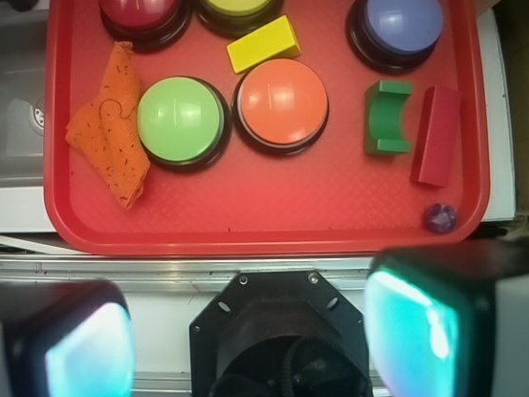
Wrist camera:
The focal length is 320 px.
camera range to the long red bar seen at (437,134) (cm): 28.0
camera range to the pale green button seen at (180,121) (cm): 25.7
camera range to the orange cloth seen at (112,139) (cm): 25.2
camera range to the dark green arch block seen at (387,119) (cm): 28.2
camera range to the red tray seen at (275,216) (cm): 29.1
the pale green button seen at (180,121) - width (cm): 7.2
